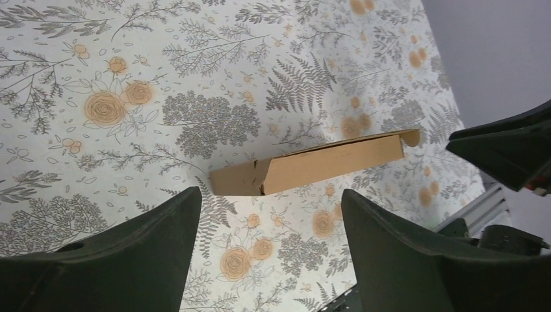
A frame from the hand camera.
Which way should I slide the picture under the crop box to centre the floral cloth near x=159, y=90, left or right?
right
Should the camera swing left or right to bring the floral cloth near x=159, y=90 toward the centre of the view?
left
